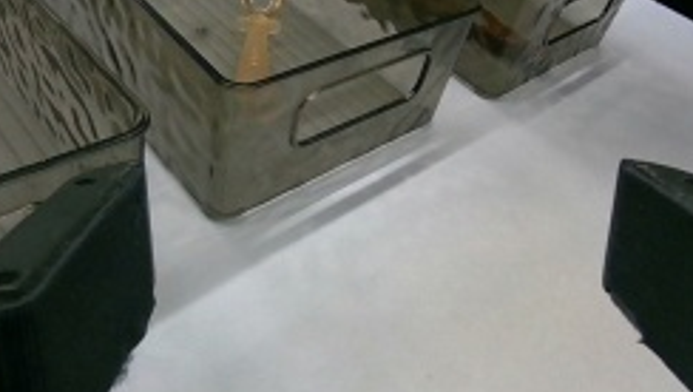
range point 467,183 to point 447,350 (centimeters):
10.2
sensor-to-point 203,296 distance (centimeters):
24.5
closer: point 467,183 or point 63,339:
point 63,339
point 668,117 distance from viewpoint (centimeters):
41.3
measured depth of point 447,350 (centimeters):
25.2
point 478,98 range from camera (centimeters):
38.0
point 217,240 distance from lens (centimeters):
26.4
